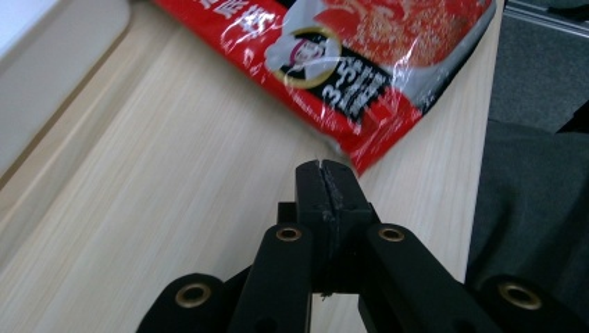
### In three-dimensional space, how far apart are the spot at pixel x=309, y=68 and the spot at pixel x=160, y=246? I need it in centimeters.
12.1 centimetres

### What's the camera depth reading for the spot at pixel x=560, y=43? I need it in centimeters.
108.2 centimetres

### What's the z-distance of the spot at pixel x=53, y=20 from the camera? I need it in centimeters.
15.1 centimetres

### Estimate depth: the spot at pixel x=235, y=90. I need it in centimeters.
19.0 centimetres

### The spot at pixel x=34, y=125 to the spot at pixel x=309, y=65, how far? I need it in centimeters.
15.5 centimetres

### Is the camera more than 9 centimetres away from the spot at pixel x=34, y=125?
yes

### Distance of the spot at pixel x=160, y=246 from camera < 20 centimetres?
yes

